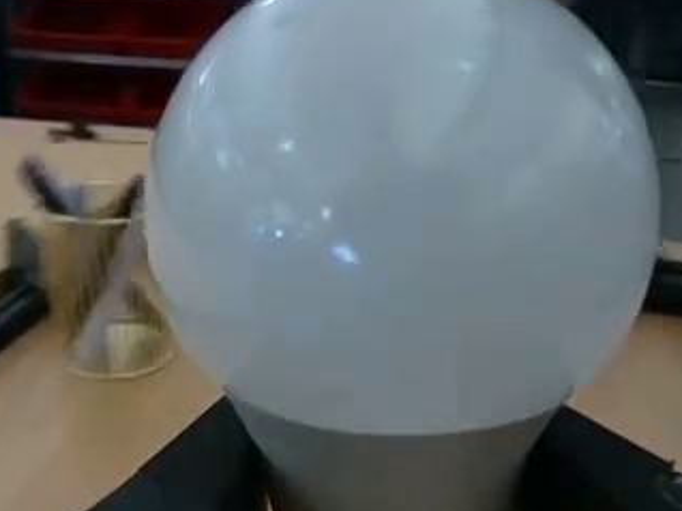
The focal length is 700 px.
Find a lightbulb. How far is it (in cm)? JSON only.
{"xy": [402, 183], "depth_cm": 5.9}
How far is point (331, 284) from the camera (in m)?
0.061
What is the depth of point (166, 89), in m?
3.443
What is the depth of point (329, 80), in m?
0.061
